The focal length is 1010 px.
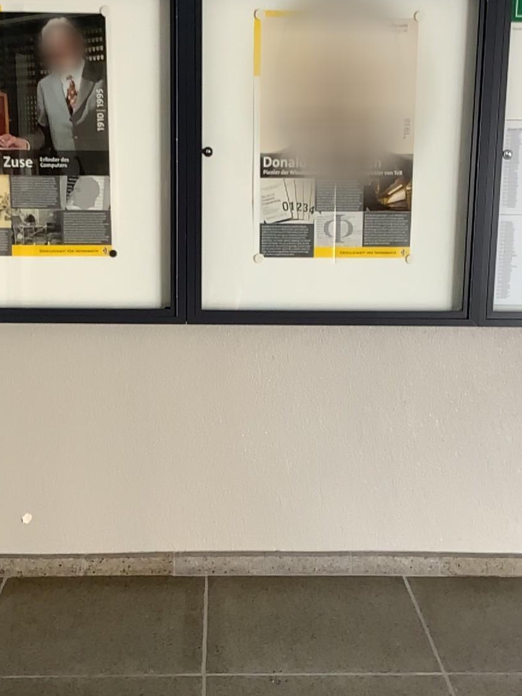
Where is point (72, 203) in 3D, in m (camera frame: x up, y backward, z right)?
(0.47, -3.23, -0.60)

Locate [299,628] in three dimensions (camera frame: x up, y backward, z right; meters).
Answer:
(-0.85, -3.10, 0.12)

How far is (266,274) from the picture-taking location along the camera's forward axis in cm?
331

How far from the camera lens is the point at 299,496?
3470mm

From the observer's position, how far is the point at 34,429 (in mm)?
3381

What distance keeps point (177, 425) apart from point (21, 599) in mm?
746

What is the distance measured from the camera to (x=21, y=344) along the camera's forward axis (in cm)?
332

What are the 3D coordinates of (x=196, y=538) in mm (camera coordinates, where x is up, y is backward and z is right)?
(-654, -3485, -224)

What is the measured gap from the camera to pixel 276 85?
3.18 metres

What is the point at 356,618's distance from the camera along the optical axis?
3166mm

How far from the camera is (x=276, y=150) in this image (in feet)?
10.6

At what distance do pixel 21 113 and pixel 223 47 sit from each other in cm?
67

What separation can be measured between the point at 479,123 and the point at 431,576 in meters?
1.53

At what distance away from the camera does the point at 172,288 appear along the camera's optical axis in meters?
3.31

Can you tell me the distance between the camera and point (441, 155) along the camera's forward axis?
3.26 meters
